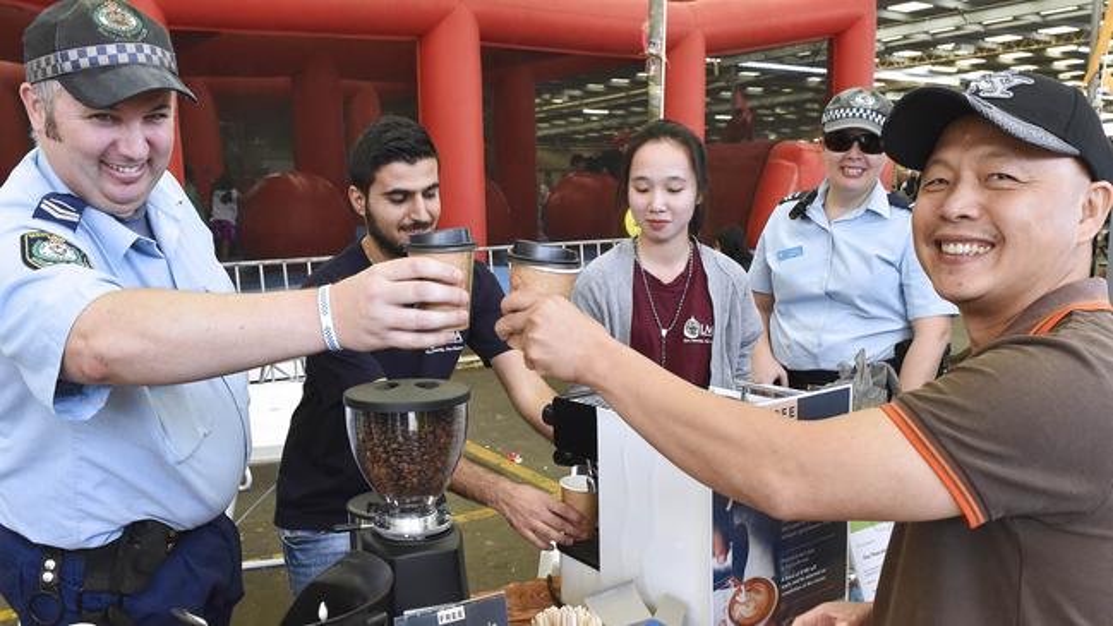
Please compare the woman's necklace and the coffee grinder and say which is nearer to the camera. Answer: the coffee grinder
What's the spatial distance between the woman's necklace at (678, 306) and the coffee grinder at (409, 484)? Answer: approximately 123 cm
